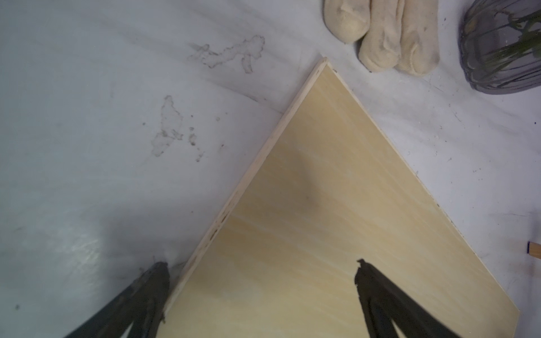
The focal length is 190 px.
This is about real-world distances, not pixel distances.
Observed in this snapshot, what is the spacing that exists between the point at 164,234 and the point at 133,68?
3.01 inches

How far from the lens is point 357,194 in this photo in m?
0.142

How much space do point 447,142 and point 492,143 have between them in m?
0.102

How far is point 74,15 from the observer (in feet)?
0.263

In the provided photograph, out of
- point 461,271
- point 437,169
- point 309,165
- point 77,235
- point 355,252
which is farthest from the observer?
point 461,271

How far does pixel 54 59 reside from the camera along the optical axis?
0.079 meters

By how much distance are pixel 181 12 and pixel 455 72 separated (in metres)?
0.261

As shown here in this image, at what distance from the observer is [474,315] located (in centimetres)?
23.0

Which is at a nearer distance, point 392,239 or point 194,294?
point 194,294

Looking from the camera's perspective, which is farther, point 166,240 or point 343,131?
point 343,131

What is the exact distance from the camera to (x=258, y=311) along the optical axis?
114 mm

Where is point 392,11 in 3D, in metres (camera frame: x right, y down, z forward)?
(0.087, -0.100, 0.131)

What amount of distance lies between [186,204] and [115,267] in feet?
0.131

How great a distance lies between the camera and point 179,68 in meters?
0.096

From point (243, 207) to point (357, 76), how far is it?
0.124m

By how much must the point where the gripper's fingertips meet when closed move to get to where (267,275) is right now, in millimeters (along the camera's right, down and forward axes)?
(0, 11, 20)

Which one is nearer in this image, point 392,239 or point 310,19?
point 310,19

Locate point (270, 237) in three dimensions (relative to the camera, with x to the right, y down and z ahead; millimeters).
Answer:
(3, 40, 114)

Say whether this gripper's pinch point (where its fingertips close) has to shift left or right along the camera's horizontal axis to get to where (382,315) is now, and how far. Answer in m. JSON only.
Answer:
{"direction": "right", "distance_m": 0.050}

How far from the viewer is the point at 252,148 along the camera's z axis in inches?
4.46

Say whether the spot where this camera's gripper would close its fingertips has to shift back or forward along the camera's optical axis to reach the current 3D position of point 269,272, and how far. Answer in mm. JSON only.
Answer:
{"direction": "forward", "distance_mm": 20}

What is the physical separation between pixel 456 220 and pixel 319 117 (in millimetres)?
213

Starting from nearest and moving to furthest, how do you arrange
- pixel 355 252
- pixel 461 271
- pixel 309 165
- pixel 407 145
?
pixel 309 165, pixel 355 252, pixel 407 145, pixel 461 271

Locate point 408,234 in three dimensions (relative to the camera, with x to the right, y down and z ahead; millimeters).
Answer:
(128, 57, 170)

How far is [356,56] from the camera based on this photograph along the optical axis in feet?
0.465

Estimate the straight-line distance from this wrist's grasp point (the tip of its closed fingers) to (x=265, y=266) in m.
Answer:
0.019

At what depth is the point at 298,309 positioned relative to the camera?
0.126m
